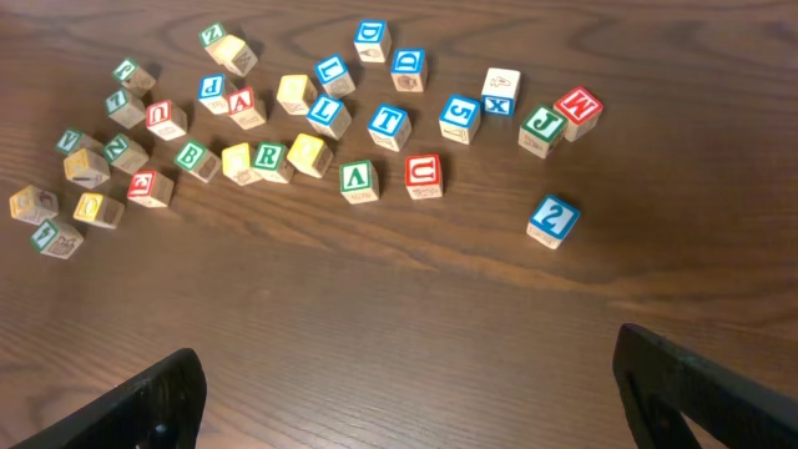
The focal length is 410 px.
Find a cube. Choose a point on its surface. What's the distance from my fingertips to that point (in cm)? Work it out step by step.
Where the fingertips would meet: at (394, 371), depth: about 9.5 cm
Cube: at (552, 220), depth: about 32.4 cm
Ahead = object depth - fingertip depth = 32.4 - 9.5 = 22.9 cm
Right of the fingertips: about 12.7 cm
Down from the fingertips: about -3.7 cm
Total distance = sqrt(ahead^2 + right^2 + down^2) = sqrt(22.9^2 + 12.7^2 + (-3.7)^2) = 26.4 cm
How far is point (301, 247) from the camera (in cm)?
39.8
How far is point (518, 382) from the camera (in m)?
0.321
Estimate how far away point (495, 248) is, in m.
0.358
